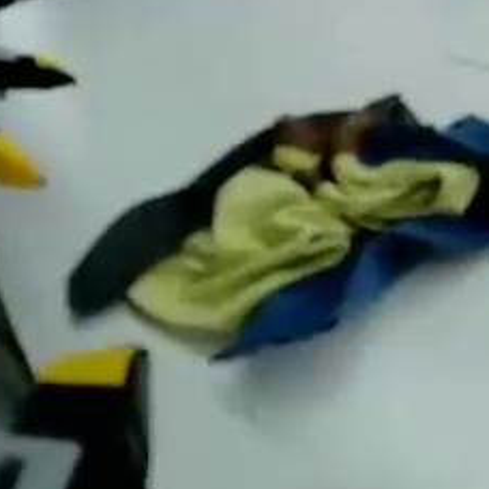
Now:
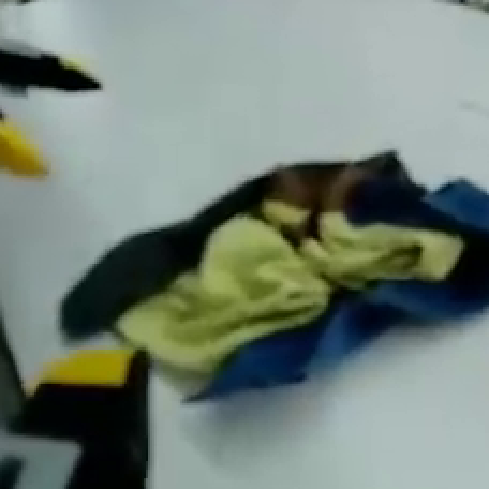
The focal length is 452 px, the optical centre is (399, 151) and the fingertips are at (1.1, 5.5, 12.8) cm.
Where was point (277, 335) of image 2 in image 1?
[302, 282]
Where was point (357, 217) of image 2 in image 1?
[370, 157]
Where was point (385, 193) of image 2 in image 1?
[395, 133]
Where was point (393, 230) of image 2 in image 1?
[411, 164]
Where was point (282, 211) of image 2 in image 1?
[293, 156]
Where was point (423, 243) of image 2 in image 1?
[443, 174]
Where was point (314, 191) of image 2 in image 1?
[324, 136]
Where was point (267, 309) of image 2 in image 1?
[288, 256]
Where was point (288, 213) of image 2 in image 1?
[300, 158]
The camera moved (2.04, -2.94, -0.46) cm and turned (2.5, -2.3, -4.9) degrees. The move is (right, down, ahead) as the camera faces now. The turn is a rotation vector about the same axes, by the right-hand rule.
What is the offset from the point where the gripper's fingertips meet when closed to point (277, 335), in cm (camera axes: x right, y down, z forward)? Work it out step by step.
Match in image 1: (302, 282)
Lens distortion: too large to triangulate
Estimated depth ≈ 24.1 cm
Right of the camera ≈ -7.1 cm
Down from the camera ≈ 10.8 cm
Offset = (right, down, depth) - fingertips = (-7.1, 10.8, 24.1) - (1.1, 5.5, 12.8) = (-8.2, 5.3, 11.3) cm
Between the fingers? no
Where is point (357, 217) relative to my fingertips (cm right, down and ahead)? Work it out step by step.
Match in image 1: (370, 157)
Lens distortion: small
Without the rotation = (370, 157) rotated by (-2.5, 2.3, 4.9) degrees = (387, 175)
Disparity in y = 175 - 217 = -42 px
Pixels from centre = 175 - 151 = 24 px
Depth = (focal length * move down - pixels from centre * move ahead) / disparity = (452 * (-2.94) - 24 * (-0.46)) / (-42) = (-1328.88 - (-11.04)) / (-42) = -1317.84 / (-42) = 31.4 cm
Right of the camera = (x - centre x) * depth / focal length = (357 - 399) * 31.4 / 452 = -2.9 cm
Down from the camera = (y - centre y) * depth / focal length = (217 - 151) * 31.4 / 452 = 4.6 cm
Offset = (right, down, depth) - fingertips = (-2.9, 4.6, 31.4) - (1.1, 5.5, 12.8) = (-4.0, -0.9, 18.6) cm
Between the fingers? no
